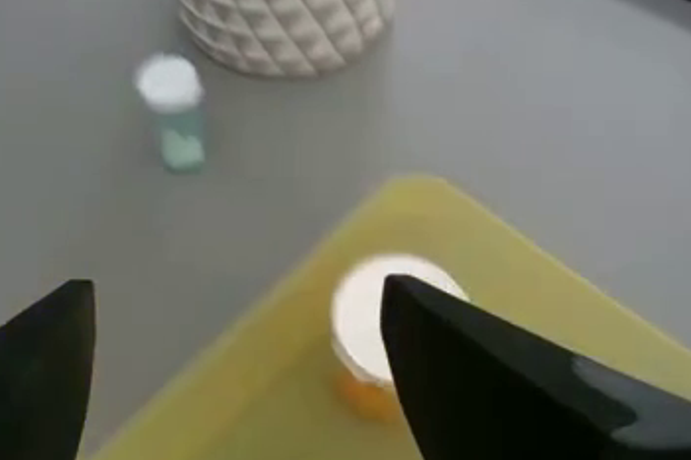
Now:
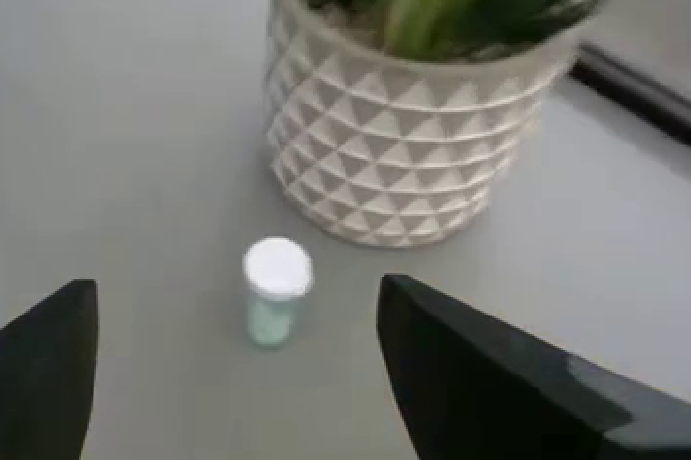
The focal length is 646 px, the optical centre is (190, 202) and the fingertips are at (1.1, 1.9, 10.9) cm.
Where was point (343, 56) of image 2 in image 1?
out of view
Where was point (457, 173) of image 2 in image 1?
out of view
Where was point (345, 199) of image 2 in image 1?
[241, 29]
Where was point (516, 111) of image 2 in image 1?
out of view
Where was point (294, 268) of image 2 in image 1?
[180, 76]
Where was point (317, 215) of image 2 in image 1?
[224, 53]
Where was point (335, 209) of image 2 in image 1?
[236, 42]
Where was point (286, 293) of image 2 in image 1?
[175, 102]
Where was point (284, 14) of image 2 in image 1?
out of view
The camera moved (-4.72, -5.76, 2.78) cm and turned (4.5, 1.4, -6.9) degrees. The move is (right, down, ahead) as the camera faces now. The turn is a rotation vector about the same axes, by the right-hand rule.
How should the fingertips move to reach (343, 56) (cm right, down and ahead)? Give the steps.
In image 1: out of view, so can't triangulate
Depth ≈ 24.6 cm
Right of the camera = (x - centre x) * depth / focal length = (343 - 190) * 24.6 / 646 = 5.8 cm
Down from the camera = (y - centre y) * depth / focal length = (56 - 202) * 24.6 / 646 = -5.6 cm
From the fingertips = (right, down, depth) - fingertips = (5.8, -5.6, 24.6) - (1.1, 1.9, 10.9) = (4.7, -7.5, 13.7) cm
Between the fingers? no
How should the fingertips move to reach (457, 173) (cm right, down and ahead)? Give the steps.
In image 1: out of view, so can't triangulate
Depth ≈ 27.7 cm
Right of the camera = (x - centre x) * depth / focal length = (457 - 190) * 27.7 / 646 = 11.4 cm
Down from the camera = (y - centre y) * depth / focal length = (173 - 202) * 27.7 / 646 = -1.2 cm
From the fingertips = (right, down, depth) - fingertips = (11.4, -1.2, 27.7) - (1.1, 1.9, 10.9) = (10.3, -3.1, 16.8) cm
Between the fingers? no
